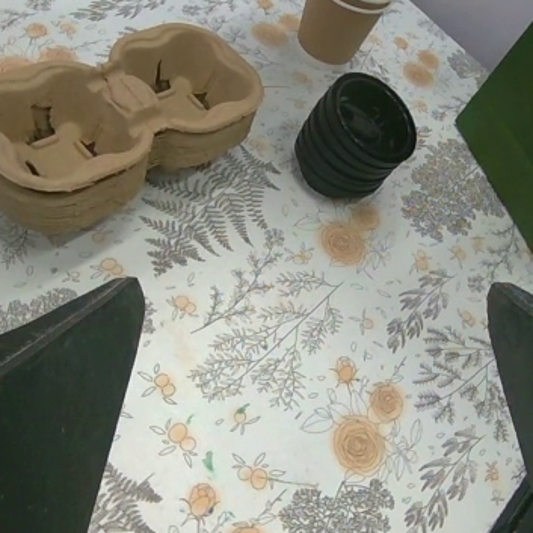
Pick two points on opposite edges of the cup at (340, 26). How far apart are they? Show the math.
Real size ≈ 6.8 cm
Endpoints: (304, 11), (365, 37)
Size in the image = √((365 − 304)² + (37 − 11)²) = 66 px
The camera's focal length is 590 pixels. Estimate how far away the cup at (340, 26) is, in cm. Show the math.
Distance from the camera = focal length × real size ÷ size in the image = 590 × 6.8 ÷ 66 = 60.8 cm
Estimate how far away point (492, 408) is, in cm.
47.9
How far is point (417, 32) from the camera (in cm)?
75.3
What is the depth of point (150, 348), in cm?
40.9
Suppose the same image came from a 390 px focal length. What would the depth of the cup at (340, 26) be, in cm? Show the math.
Distance from the camera = focal length × real size ÷ size in the image = 390 × 6.8 ÷ 66 = 40.2 cm
